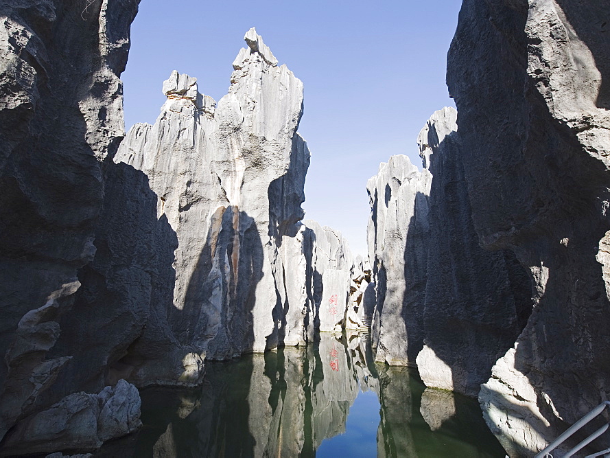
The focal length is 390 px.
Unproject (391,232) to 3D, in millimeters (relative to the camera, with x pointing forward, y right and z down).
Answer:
(15231, 3380, 133)

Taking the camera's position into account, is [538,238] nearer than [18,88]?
No

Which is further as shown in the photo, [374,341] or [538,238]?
[374,341]

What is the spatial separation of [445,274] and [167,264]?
7550 mm

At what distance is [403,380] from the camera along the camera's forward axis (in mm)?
11062

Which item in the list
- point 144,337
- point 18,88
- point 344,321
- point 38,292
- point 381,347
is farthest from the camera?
point 344,321

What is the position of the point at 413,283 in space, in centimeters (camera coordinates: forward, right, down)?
(1336, 372, 186)

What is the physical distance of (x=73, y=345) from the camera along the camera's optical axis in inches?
264

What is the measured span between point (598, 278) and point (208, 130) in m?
16.9

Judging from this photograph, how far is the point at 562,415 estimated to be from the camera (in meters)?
5.07

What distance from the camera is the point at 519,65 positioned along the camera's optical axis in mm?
5707

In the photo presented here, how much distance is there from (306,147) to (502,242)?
1694 cm

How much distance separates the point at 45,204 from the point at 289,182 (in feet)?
48.4

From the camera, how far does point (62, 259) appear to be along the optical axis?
5802 millimetres

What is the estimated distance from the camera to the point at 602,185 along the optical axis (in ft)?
13.3

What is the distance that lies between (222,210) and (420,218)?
7.66 metres

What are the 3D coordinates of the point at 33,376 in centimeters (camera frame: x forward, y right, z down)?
(510, -364, 197)

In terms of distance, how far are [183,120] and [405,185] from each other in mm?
10279

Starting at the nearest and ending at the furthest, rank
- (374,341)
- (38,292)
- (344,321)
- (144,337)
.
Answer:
1. (38,292)
2. (144,337)
3. (374,341)
4. (344,321)

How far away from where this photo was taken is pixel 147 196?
941 centimetres

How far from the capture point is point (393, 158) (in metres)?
21.8

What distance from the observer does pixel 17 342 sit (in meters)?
4.93

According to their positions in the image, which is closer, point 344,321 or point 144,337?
point 144,337
